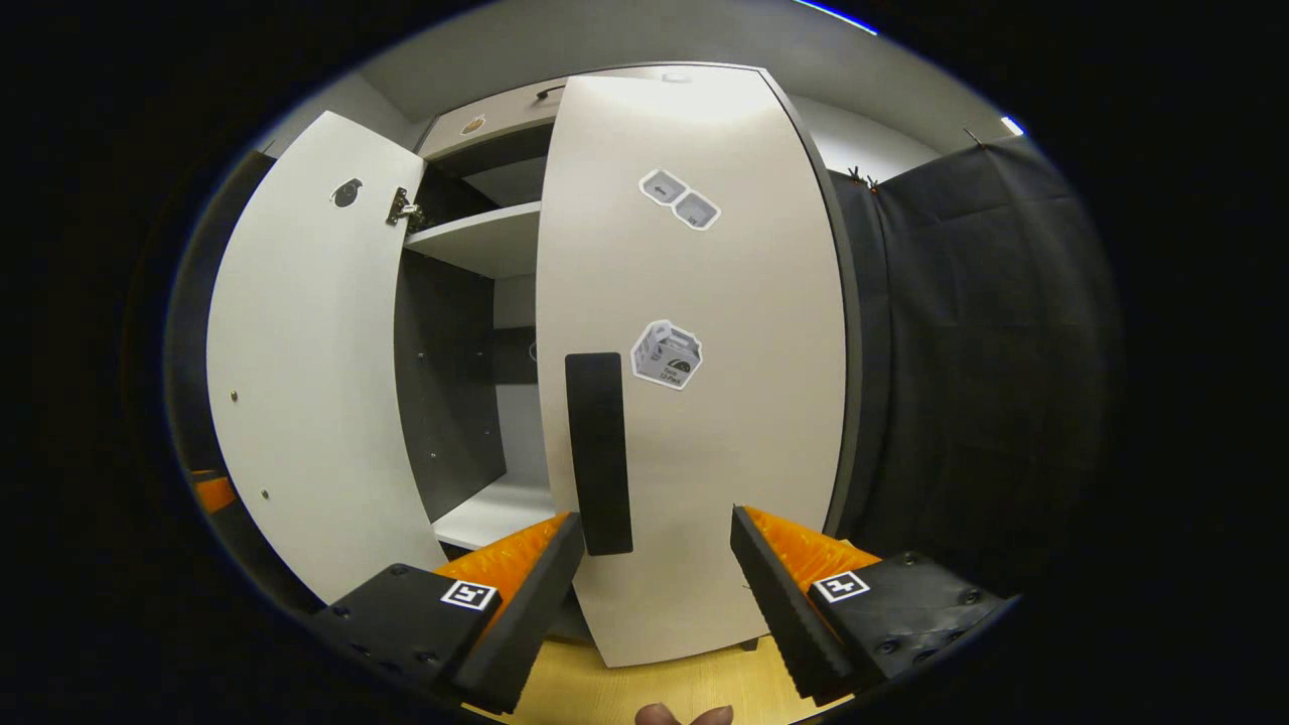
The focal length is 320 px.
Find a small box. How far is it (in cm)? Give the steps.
Position in the image: (669, 348)
Edges: (639, 340), (693, 372)
Apparent size = sqrt((693 - 639)^2 + (372 - 340)^2) = 63 px
Physical size: about 5.0 cm
Depth = focal length * physical size / apparent size = 320 * 5.0 / 63 = 25.4 cm
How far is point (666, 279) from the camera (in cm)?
24.1
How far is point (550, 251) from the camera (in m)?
0.236
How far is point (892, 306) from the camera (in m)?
0.895
